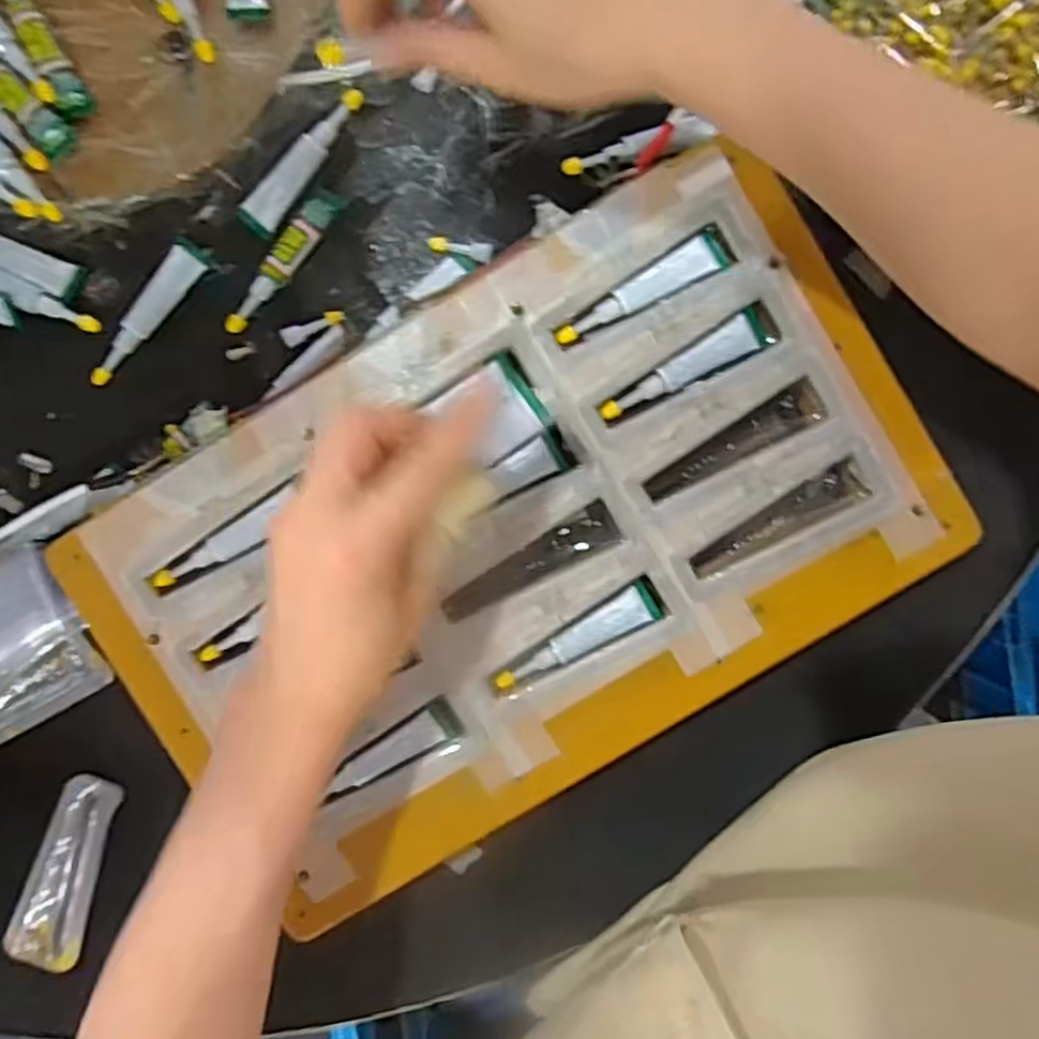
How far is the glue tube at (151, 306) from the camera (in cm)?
39.7
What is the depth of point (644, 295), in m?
0.362
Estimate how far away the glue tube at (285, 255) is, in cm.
39.5
